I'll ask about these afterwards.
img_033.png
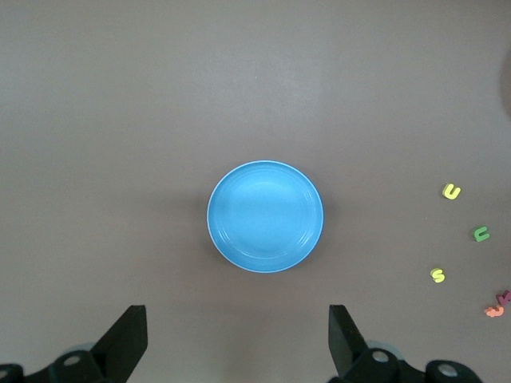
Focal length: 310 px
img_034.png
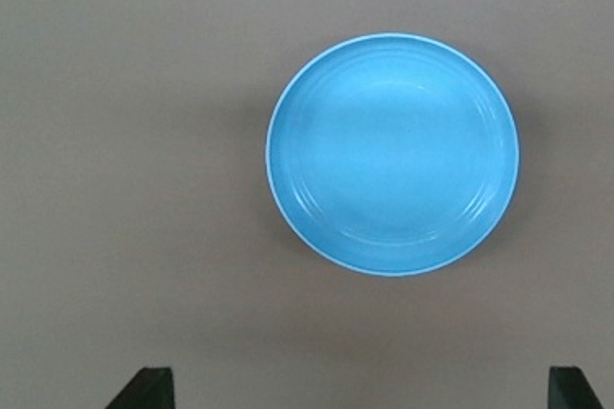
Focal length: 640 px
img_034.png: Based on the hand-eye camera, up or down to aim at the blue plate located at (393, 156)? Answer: Up.
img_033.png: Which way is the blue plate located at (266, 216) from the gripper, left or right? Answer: Right.
